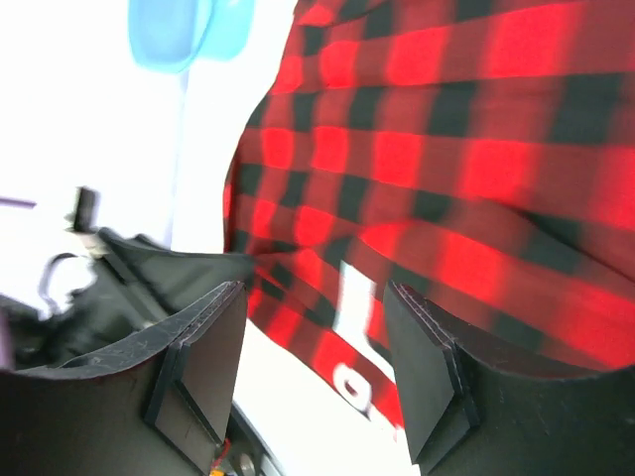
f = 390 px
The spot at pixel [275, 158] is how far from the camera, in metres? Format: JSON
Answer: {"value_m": 0.412}
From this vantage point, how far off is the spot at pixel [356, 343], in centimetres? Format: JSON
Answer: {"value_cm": 31.6}
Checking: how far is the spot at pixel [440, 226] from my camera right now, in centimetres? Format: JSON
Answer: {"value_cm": 25.5}
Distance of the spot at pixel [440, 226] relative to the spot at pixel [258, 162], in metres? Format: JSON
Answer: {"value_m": 0.240}
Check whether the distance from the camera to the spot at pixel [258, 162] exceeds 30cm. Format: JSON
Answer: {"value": true}
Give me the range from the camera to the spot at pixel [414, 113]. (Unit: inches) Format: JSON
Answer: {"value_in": 11.1}
